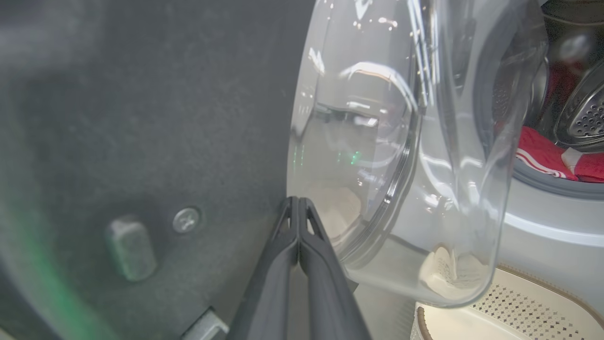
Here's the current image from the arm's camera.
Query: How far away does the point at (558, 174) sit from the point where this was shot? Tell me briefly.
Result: It's about 332 mm away.
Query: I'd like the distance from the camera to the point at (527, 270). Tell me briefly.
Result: Estimated at 410 mm.
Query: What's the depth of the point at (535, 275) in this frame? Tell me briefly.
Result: Somewhere near 404 mm.
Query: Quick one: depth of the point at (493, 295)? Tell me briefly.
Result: Somewhere near 448 mm.
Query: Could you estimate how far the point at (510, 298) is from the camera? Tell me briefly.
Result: 430 mm or so.
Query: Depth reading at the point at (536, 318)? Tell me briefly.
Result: About 410 mm.
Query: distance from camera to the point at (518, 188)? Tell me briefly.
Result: It's 369 mm away.
